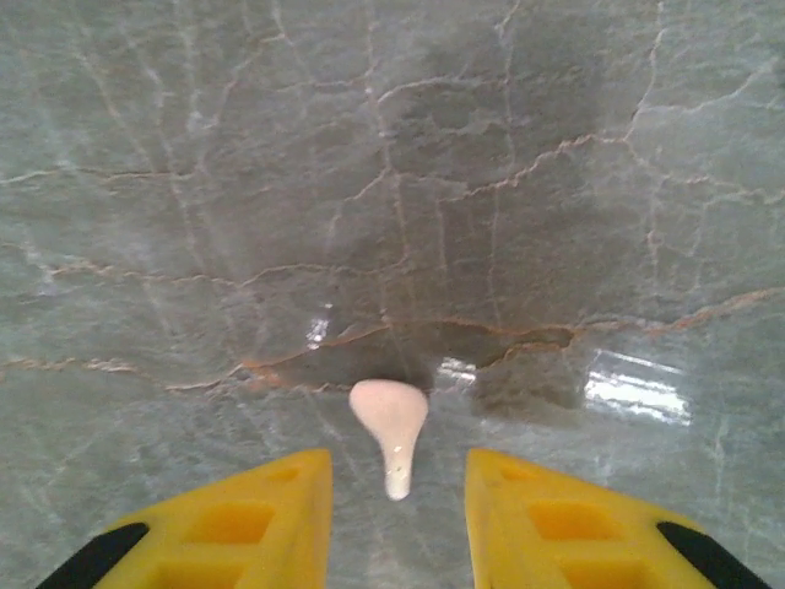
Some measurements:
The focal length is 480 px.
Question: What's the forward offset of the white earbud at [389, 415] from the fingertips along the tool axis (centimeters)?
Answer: 0.9 centimeters

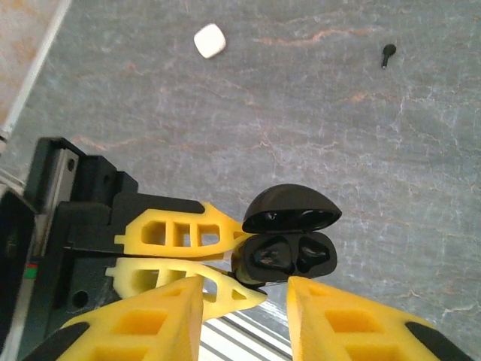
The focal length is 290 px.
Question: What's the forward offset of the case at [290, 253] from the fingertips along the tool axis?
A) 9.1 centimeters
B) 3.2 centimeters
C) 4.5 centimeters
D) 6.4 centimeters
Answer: B) 3.2 centimeters

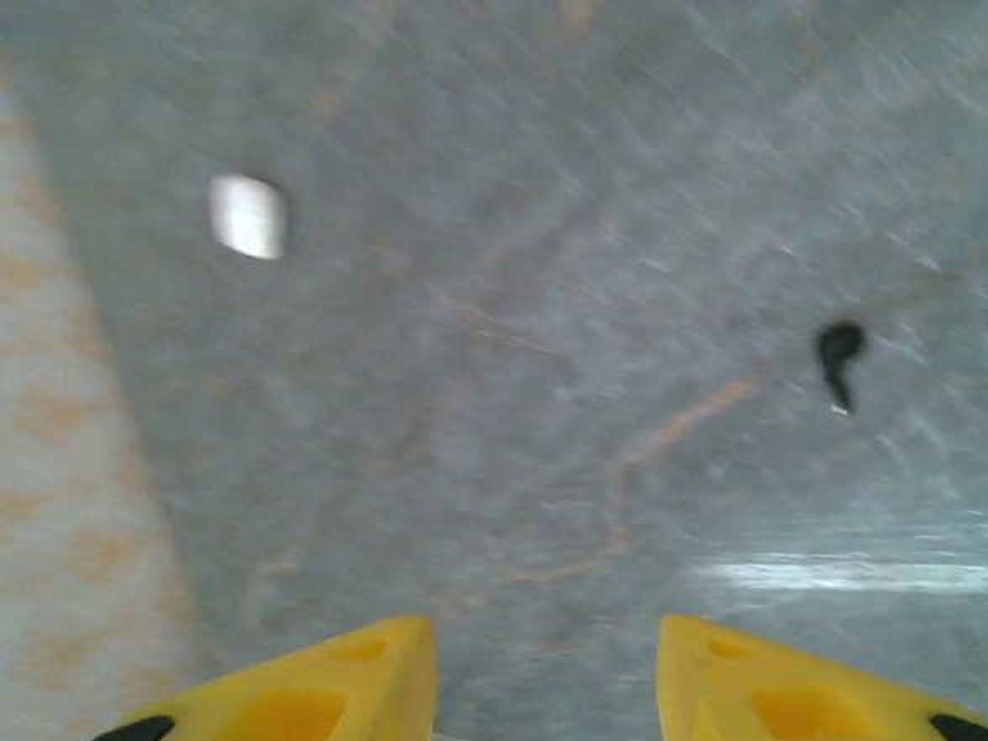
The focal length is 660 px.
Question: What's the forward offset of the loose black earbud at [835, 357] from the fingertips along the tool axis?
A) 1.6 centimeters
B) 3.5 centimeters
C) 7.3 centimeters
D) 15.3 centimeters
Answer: D) 15.3 centimeters

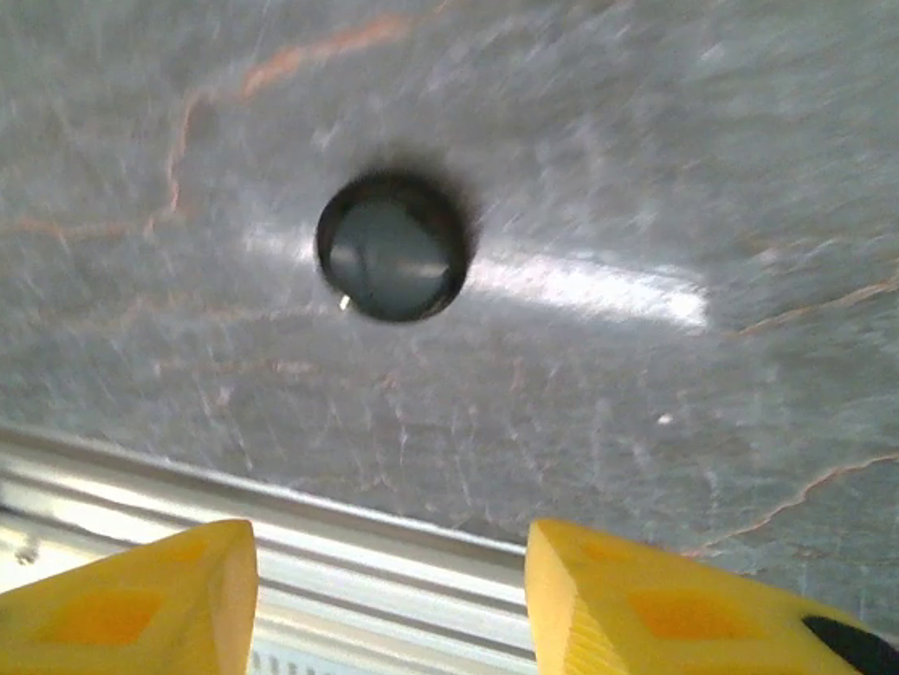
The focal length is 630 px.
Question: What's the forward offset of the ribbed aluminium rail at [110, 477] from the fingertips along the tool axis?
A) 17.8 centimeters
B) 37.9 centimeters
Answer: A) 17.8 centimeters

